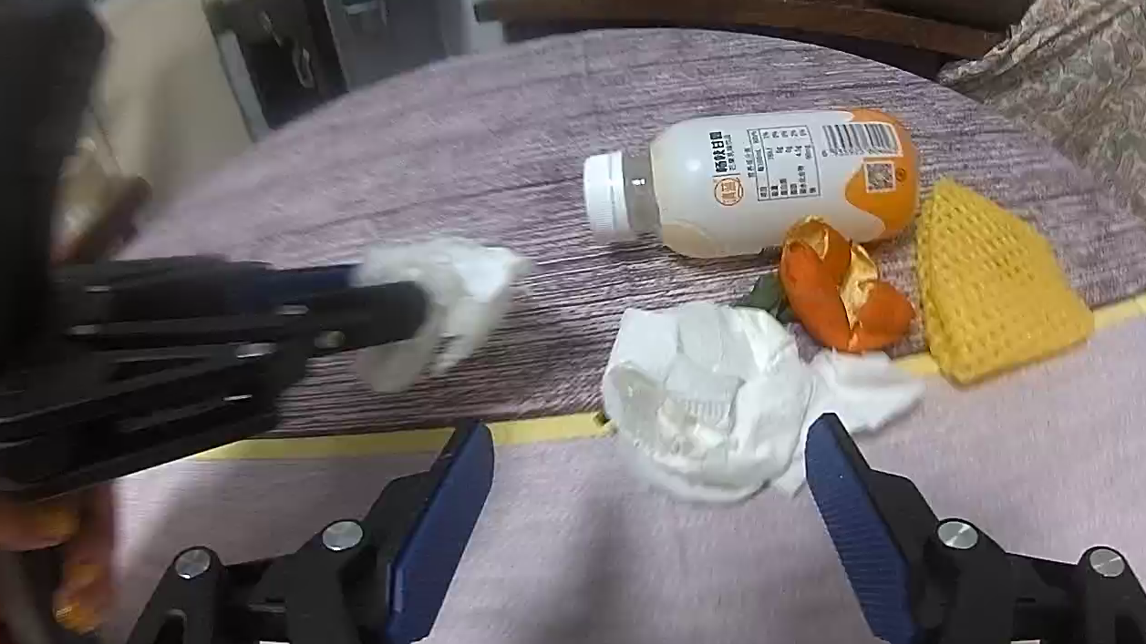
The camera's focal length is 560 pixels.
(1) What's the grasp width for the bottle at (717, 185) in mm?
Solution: 57 mm
